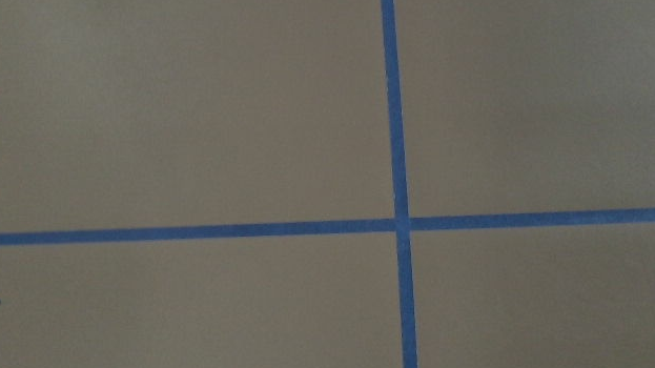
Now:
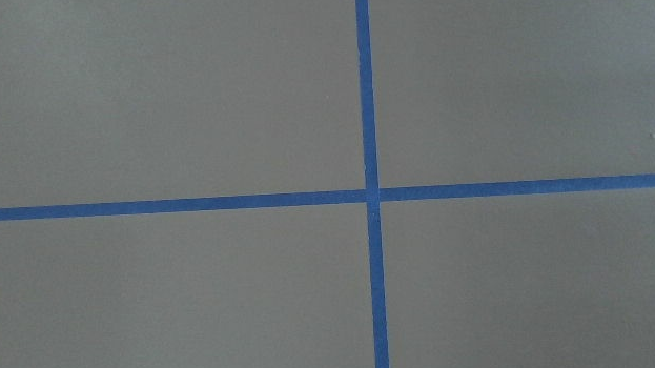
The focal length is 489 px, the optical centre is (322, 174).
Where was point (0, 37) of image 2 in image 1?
[17, 56]
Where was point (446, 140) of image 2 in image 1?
[479, 167]
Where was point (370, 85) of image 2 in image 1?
[400, 109]
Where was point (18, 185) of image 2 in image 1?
[34, 210]
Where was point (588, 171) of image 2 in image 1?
[629, 202]
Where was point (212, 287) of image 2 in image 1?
[234, 319]
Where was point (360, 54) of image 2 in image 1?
[389, 77]
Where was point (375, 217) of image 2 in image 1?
[405, 247]
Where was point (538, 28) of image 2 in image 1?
[576, 52]
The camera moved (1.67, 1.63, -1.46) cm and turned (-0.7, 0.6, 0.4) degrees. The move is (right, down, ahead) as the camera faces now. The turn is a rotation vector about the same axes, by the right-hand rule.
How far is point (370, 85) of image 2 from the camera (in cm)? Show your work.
Same point in image 1: (400, 109)
Lens distortion: small
With the camera's turn undone = (400, 109) rotated by (0.7, -0.6, -0.4) degrees = (394, 102)
Parallax in x = 394 - 370 = 24 px
Pixels from centre = 394 - 322 = 72 px
Depth = (focal length * move right - pixels from centre * move ahead) / parallax = (489 * 1.67 - 72 * (-1.46)) / 24 = (816.63 - (-105.12)) / 24 = 921.75 / 24 = 38.4 cm
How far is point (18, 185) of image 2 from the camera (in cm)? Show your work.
Same point in image 1: (34, 210)
Lens distortion: small
With the camera's turn undone = (34, 210) rotated by (0.7, -0.6, -0.4) degrees = (28, 206)
Parallax in y = 206 - 185 = 21 px
Pixels from centre = 206 - 174 = 32 px
Depth = (focal length * move down - pixels from centre * move ahead) / parallax = (489 * 1.63 - 32 * (-1.46)) / 21 = (797.07 - (-46.72)) / 21 = 843.79 / 21 = 40.2 cm
